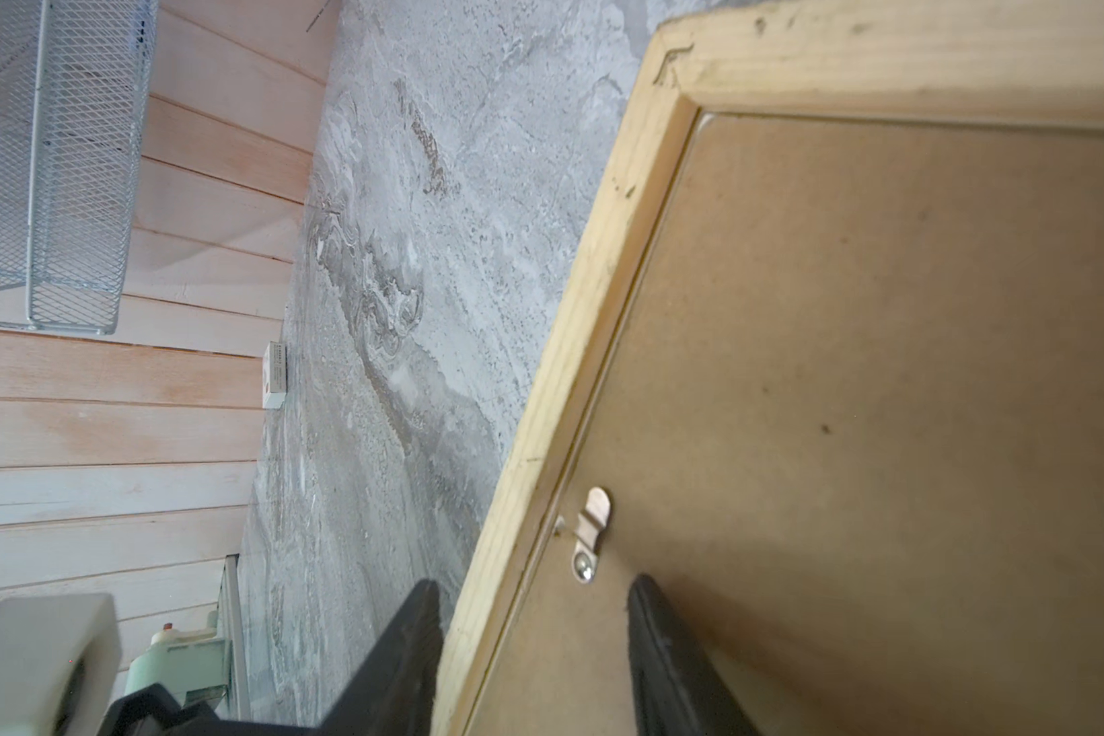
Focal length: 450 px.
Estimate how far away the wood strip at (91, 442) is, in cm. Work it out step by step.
Physical span: about 6.8 cm
Edge pixels: (91, 403), (91, 464)
Apparent span = 464 - 403 = 61 px
Depth = focal length * physical span / apparent span = 450 * 6.8 / 61 = 50.2 cm
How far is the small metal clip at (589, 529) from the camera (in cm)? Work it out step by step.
Physical span: about 2.3 cm
Edge pixels: (577, 578), (600, 488)
Apparent span = sqrt((600 - 577)^2 + (578 - 488)^2) = 93 px
Depth = focal length * physical span / apparent span = 450 * 2.3 / 93 = 11.1 cm
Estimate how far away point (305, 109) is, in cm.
50.2
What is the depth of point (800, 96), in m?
0.078
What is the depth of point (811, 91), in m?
0.076
